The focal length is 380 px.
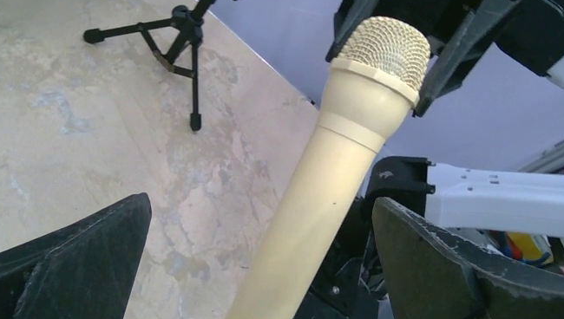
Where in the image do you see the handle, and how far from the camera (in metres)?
(323, 201), 0.184 metres

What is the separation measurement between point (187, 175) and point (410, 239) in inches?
13.57

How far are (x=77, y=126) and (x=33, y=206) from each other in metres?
0.094

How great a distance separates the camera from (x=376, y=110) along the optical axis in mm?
176

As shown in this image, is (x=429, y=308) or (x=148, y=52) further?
(x=148, y=52)

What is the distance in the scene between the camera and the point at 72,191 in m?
0.332

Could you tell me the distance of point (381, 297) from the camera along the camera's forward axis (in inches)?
19.66

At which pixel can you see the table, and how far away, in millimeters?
(114, 114), 402 millimeters

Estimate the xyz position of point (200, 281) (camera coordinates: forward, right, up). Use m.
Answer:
(0.365, -0.078, -0.117)

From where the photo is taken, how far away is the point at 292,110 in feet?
2.054

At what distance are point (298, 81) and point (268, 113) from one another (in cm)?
17.0

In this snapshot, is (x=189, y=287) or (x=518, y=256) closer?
(x=189, y=287)

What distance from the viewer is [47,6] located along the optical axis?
16.57 inches

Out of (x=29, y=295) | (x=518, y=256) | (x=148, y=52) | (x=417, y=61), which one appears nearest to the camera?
(x=29, y=295)

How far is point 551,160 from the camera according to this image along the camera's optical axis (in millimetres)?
639

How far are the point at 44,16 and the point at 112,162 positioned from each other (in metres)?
0.197

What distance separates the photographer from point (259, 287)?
18.9 centimetres

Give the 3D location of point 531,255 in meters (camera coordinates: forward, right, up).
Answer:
(0.807, 0.533, -0.205)

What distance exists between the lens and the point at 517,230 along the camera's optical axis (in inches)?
15.33
